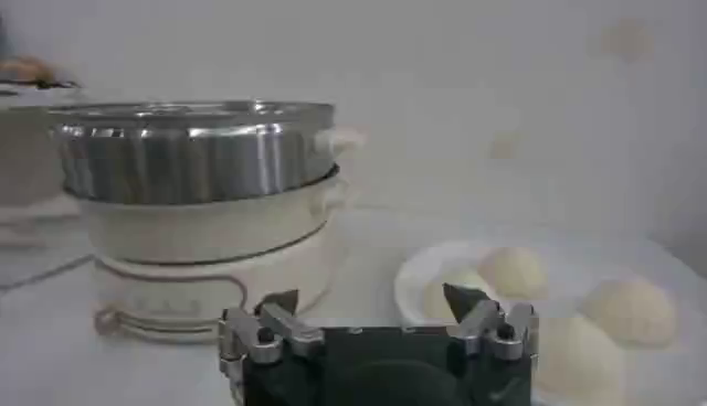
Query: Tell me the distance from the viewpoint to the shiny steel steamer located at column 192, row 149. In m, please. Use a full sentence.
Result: The z-distance from the camera to the shiny steel steamer located at column 192, row 149 is 0.297 meters.
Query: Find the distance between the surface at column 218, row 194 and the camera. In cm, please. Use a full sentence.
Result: Measured from the camera, the surface at column 218, row 194 is 31.2 centimeters away.
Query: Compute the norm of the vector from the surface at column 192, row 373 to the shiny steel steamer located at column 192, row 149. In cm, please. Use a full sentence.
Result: From the surface at column 192, row 373 to the shiny steel steamer located at column 192, row 149 it is 20.3 centimeters.
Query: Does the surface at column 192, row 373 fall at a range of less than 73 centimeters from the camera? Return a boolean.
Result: true
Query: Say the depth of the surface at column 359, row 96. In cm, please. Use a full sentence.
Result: The camera is separated from the surface at column 359, row 96 by 71.6 centimeters.
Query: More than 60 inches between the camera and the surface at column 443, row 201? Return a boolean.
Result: false
